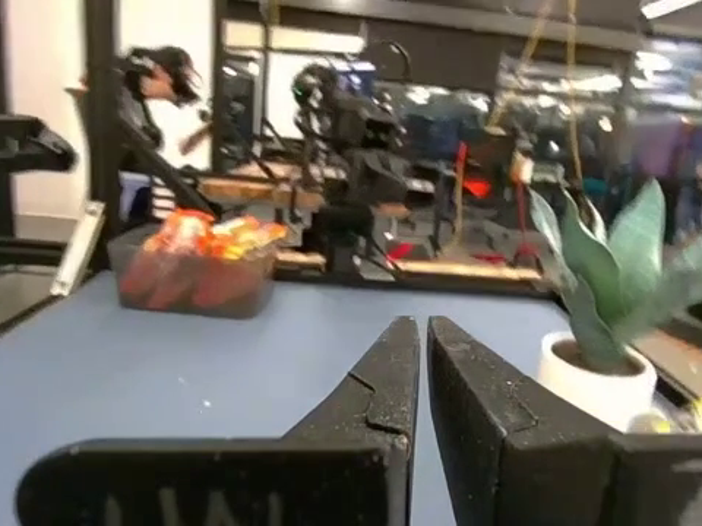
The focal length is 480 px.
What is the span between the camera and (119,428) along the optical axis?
380mm

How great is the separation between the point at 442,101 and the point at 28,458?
3361 millimetres

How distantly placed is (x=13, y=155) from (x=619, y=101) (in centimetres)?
386.4

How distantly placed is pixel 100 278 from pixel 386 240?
1.384 ft

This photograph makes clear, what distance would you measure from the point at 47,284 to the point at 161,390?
0.344 m

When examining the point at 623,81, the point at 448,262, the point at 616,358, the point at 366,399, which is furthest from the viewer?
the point at 623,81

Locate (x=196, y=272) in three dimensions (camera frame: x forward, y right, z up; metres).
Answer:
(0.608, -0.190, -0.012)

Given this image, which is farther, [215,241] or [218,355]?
[215,241]

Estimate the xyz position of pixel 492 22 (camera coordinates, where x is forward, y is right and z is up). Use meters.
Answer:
(3.229, 0.984, 1.671)

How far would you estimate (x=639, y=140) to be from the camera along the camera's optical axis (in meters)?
3.535

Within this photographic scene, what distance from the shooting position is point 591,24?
3300mm

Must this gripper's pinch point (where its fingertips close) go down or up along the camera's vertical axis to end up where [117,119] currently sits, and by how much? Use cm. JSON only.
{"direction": "up", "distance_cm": 22.3}

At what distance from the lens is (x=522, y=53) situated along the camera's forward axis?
10.857 ft

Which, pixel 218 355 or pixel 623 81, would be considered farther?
pixel 623 81

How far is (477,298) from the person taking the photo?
0.719 m

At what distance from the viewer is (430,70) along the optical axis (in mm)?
3277

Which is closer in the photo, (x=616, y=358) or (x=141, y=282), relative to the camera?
(x=616, y=358)

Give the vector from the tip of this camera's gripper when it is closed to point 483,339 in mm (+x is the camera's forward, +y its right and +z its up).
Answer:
(470, 146, -76)

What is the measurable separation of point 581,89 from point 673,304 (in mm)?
3611

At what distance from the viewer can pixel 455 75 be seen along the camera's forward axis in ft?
10.828

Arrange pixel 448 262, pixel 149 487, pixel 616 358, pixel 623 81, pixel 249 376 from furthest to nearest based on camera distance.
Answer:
pixel 623 81 > pixel 448 262 > pixel 249 376 > pixel 616 358 > pixel 149 487

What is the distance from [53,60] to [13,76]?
21.4 centimetres

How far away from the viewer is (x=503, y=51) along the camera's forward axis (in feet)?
10.805

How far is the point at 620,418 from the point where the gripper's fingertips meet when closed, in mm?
382

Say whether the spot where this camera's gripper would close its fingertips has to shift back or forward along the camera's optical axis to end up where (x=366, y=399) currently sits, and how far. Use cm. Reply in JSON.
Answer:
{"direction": "back", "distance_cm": 4.1}

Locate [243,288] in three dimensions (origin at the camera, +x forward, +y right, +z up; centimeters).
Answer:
(61.3, -13.4, -3.2)

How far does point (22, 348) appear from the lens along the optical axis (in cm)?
48.7
